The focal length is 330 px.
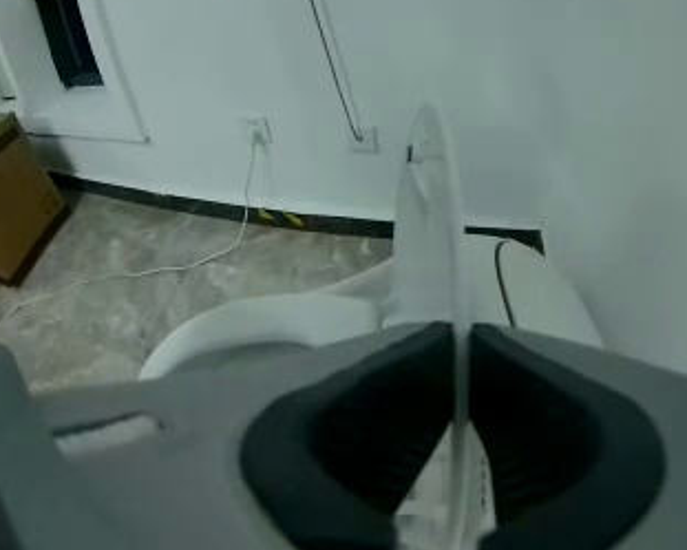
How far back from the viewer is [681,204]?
30.4 centimetres

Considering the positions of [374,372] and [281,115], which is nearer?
[374,372]

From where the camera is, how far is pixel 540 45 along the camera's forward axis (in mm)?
545

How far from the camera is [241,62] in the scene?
33.23 inches

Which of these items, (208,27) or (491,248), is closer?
(491,248)

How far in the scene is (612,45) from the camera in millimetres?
415

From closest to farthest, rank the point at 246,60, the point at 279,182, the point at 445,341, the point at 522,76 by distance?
1. the point at 445,341
2. the point at 522,76
3. the point at 246,60
4. the point at 279,182

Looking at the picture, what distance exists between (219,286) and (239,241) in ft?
0.628

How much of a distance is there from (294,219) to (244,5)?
0.738 metres

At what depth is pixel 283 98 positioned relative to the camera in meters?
0.896

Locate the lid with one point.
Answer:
[427, 239]

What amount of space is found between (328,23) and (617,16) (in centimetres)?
68.3

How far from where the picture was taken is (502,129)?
76.1 cm

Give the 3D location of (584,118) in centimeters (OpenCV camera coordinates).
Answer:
(58.5, -36.2, 61.3)

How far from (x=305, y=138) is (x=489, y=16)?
0.640m

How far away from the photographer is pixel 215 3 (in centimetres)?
72.2

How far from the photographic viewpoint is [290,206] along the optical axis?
4.096 ft

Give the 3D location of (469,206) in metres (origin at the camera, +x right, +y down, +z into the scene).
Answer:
(0.401, -0.210, 1.023)
